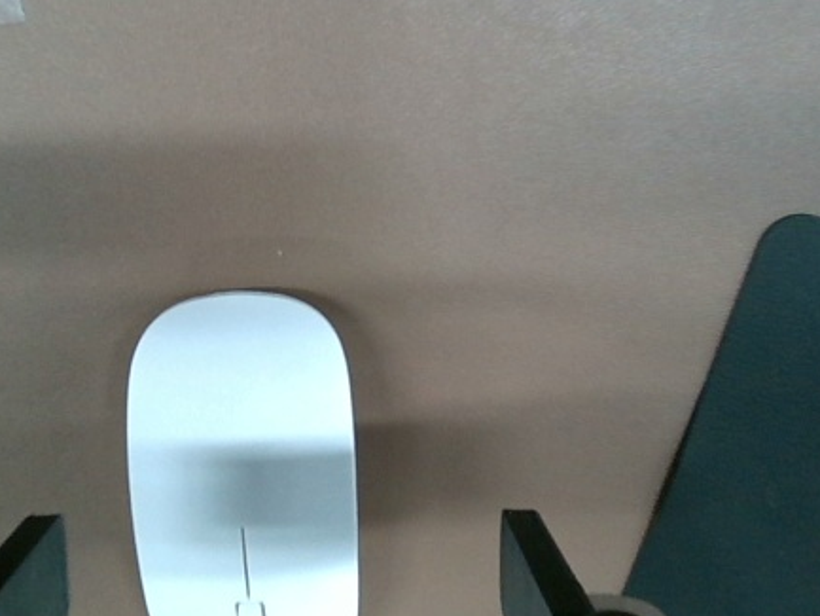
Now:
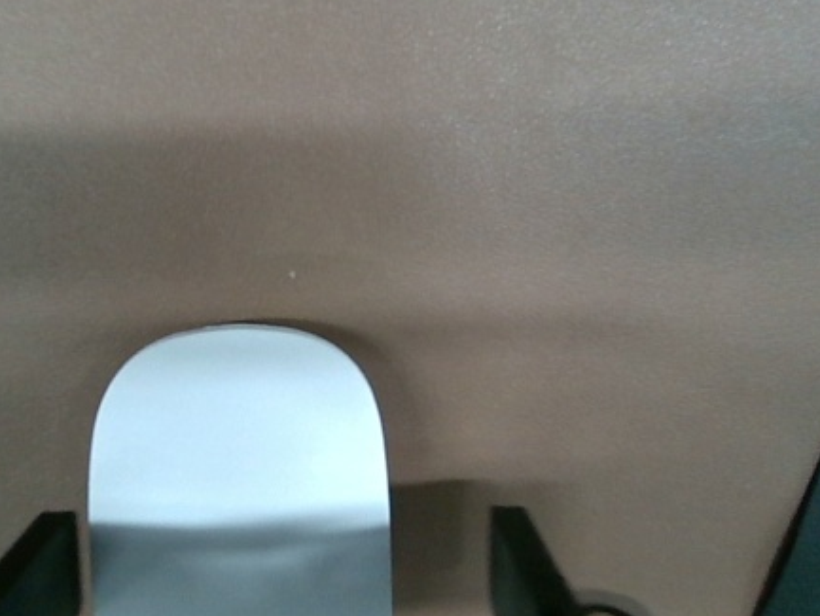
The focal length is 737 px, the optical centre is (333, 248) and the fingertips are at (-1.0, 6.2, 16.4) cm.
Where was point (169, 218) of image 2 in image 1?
[184, 210]
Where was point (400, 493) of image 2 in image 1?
[364, 431]
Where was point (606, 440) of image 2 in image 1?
[529, 383]
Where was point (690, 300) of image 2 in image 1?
[591, 271]
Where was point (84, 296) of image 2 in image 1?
[120, 271]
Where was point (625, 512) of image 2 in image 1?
[545, 442]
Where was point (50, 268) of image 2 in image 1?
[94, 249]
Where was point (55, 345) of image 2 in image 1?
[99, 309]
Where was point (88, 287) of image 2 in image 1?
[123, 264]
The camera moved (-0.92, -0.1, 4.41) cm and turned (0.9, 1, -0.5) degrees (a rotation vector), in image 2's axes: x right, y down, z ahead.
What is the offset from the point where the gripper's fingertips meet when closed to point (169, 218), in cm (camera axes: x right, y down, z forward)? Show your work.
Match in image 1: (184, 210)
Lens distortion: small
Without the rotation = (184, 210) rotated by (-0.9, -1, 0.5) degrees = (171, 220)
Disparity in x = 171 − 169 = 2 px, too small to triangulate
Estimated depth ≈ 14.5 cm
Right of the camera = (x − centre x) × depth / focal length = (169 − 333) × 14.5 / 737 = -3.2 cm
Down from the camera = (y − centre y) × depth / focal length = (218 − 248) × 14.5 / 737 = -0.6 cm
From the fingertips = (right, down, depth) − fingertips = (-3.2, -0.6, 14.5) − (-1.0, 6.2, 16.4) = (-2.2, -6.8, -1.9) cm
Between the fingers? no
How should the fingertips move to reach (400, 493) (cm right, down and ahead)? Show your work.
Match in image 1: (364, 431)
Lens distortion: small
Without the rotation = (364, 431) rotated by (-0.9, -1, 0.5) degrees = (350, 443)
Disparity in x = 350 − 400 = -50 px
Pixels from centre = 350 − 333 = 17 px
Depth = (focal length × move right − pixels from centre × move ahead) / disparity = (737 × (-0.92) − 17 × 4.41) / (-50) = (-678.04 − 74.97) / (-50) = -753.01 / (-50) = 15.1 cm
Right of the camera = (x − centre x) × depth / focal length = (400 − 333) × 15.1 / 737 = 1.4 cm
Down from the camera = (y − centre y) × depth / focal length = (493 − 248) × 15.1 / 737 = 5.0 cm
From the fingertips = (right, down, depth) − fingertips = (1.4, 5.0, 15.1) − (-1.0, 6.2, 16.4) = (2.4, -1.2, -1.3) cm
Between the fingers? maybe
